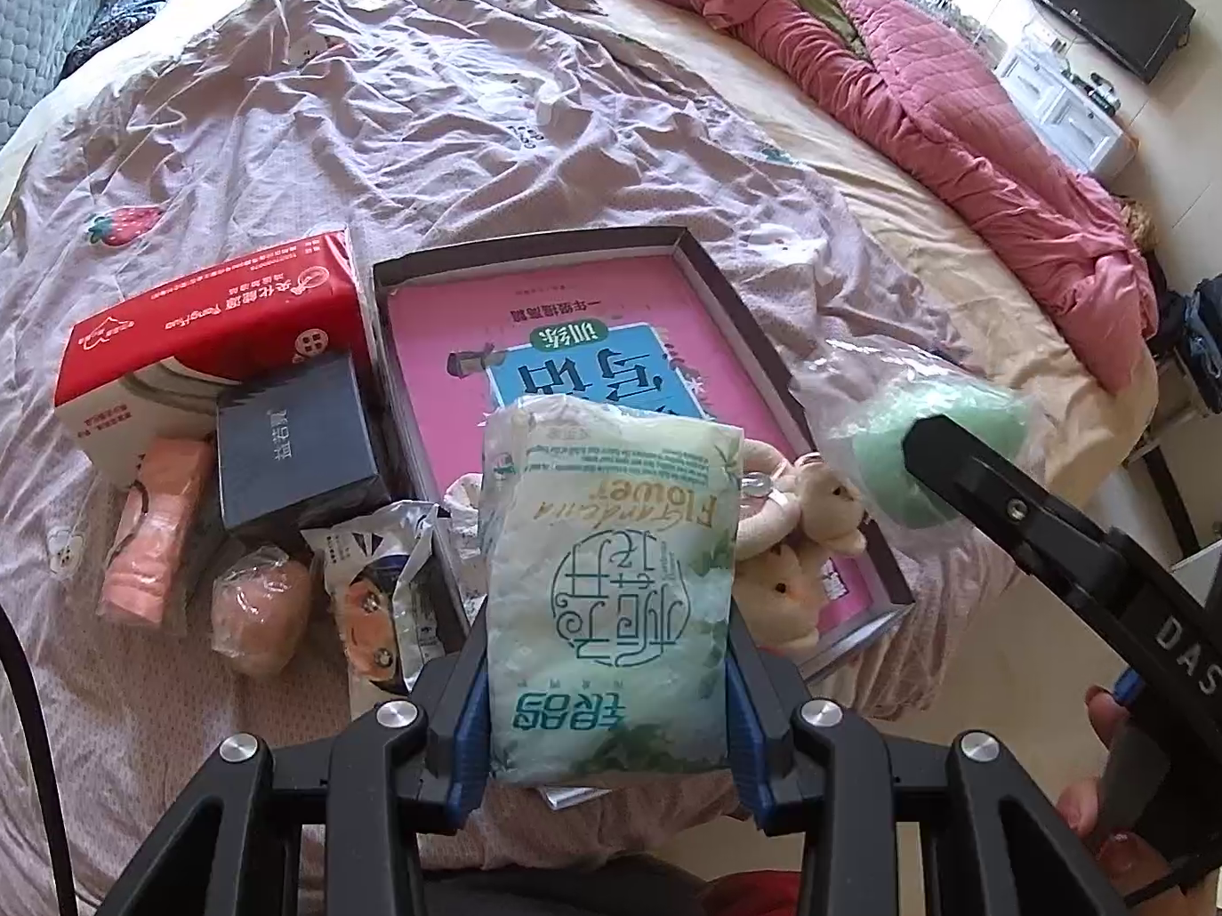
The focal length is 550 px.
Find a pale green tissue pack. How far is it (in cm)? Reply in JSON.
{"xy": [609, 595], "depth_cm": 9.4}
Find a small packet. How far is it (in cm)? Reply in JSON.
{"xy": [378, 604], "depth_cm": 20.3}
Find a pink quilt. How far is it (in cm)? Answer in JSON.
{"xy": [956, 97], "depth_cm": 59.2}
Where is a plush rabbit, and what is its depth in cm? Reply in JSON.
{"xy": [796, 550], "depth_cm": 25.2}
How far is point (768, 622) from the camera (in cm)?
24.0
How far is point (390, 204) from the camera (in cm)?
35.7
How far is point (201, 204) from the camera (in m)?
0.319
